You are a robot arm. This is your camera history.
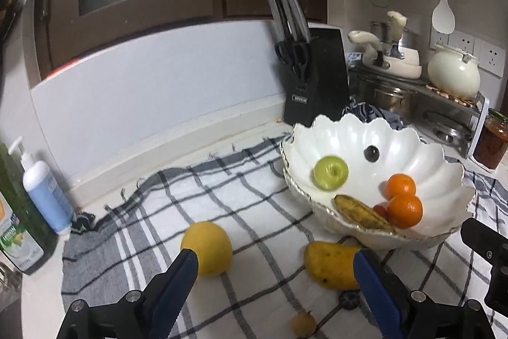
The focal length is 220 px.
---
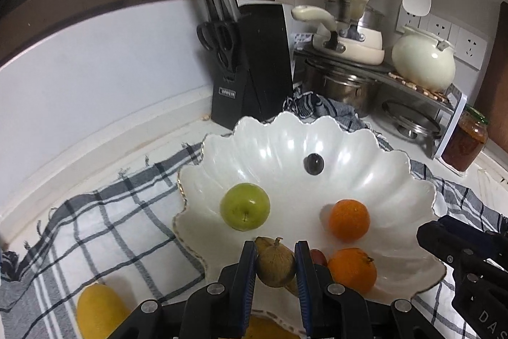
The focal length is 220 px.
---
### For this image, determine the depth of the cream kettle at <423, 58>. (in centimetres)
31.7cm

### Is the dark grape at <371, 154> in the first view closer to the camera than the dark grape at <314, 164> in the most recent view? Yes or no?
no

